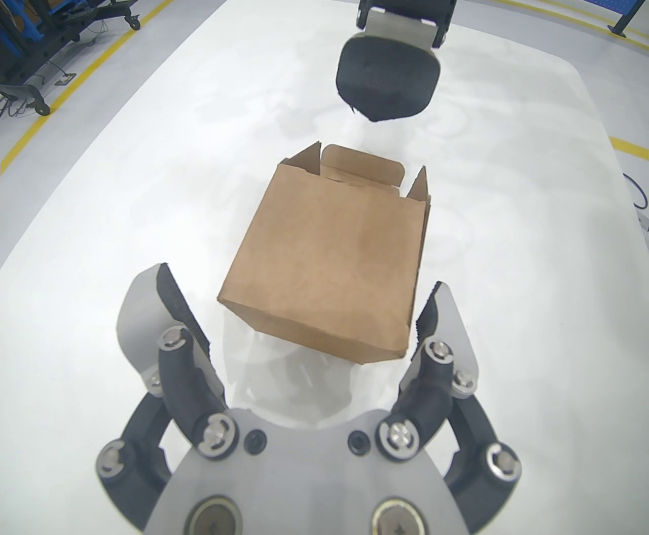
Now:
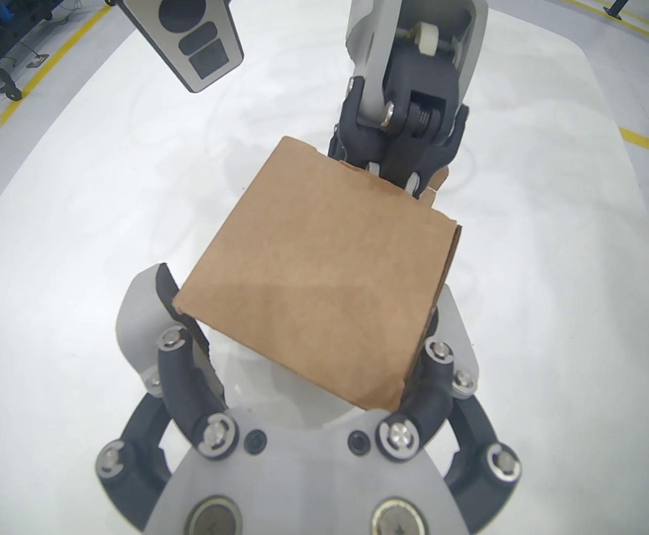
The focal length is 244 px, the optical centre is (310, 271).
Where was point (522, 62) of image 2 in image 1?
[514, 77]
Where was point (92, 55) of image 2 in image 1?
[117, 76]
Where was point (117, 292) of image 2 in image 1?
hidden
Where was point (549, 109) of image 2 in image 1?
[539, 118]
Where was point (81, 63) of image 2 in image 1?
[107, 82]
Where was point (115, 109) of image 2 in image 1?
[152, 123]
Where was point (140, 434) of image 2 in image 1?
on the gripper
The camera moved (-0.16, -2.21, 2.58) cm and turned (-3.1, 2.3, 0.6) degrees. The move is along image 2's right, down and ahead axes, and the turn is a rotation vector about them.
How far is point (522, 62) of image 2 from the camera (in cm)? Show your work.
In image 1: (514, 77)
Lens distortion: too large to triangulate
Depth ≈ 27.2 cm
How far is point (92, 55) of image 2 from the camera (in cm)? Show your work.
In image 1: (117, 76)
Lens distortion: too large to triangulate
Depth ≈ 119.4 cm
